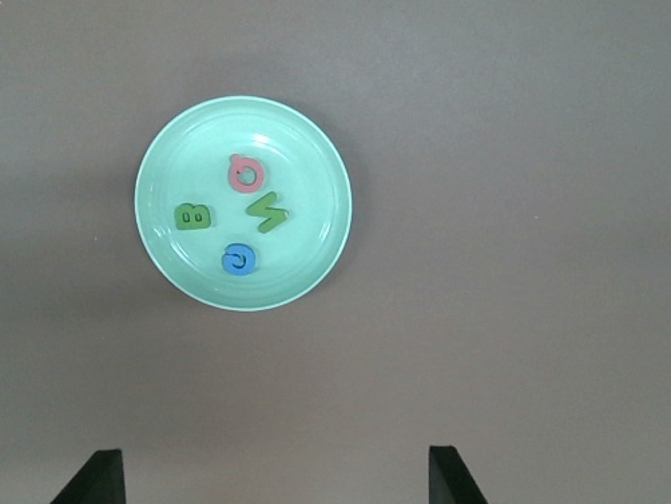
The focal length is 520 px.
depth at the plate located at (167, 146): 464 millimetres
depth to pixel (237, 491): 570 millimetres
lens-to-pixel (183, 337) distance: 521 millimetres
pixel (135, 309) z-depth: 509 millimetres
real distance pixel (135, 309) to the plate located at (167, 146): 167 millimetres
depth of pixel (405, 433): 570 millimetres
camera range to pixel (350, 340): 537 millimetres
